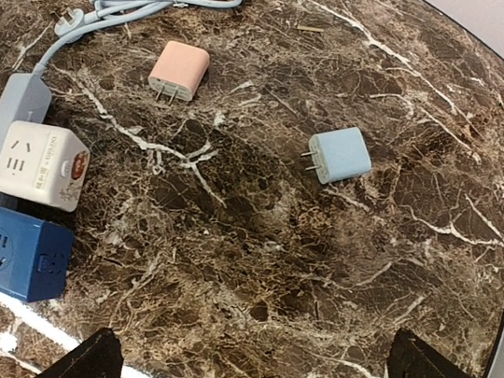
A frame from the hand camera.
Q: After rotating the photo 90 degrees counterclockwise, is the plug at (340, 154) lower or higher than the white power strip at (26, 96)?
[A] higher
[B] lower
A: [A] higher
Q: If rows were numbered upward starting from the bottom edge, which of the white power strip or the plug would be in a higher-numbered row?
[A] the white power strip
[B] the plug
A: [A] the white power strip
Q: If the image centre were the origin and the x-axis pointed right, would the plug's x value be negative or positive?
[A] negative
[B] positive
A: [B] positive
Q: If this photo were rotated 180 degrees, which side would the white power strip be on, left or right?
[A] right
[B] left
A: [A] right
